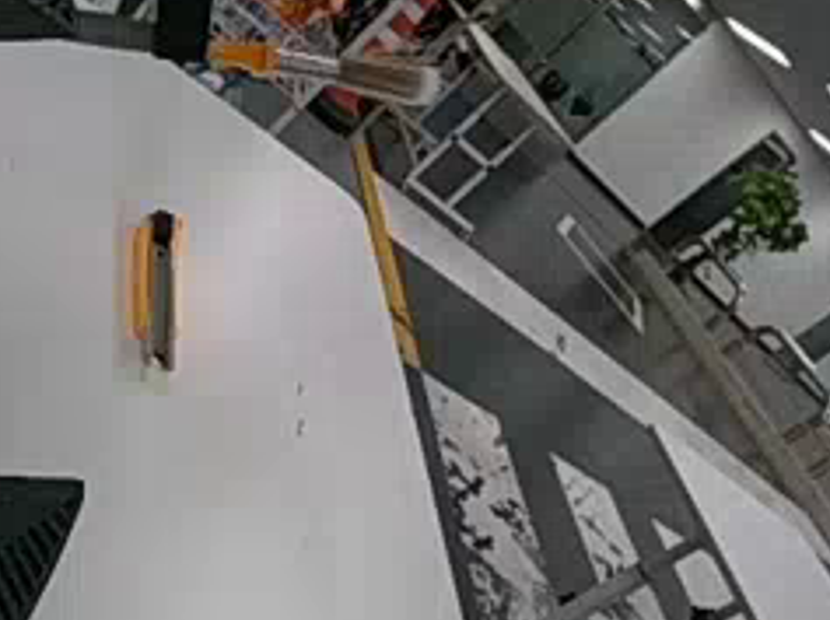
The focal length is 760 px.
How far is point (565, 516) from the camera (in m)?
2.576
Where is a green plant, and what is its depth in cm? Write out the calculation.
Location: (765, 229)
Endpoints: (749, 170), (762, 249)
Size in the image = √((762 − 749)² + (249 − 170)²) = 80 px
True size ≈ 74.7 cm
Depth = focal length × true size ÷ size in the image = 760 × 74.7 ÷ 80 = 709.6 cm
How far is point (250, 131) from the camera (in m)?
0.834
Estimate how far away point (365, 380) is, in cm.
65.2
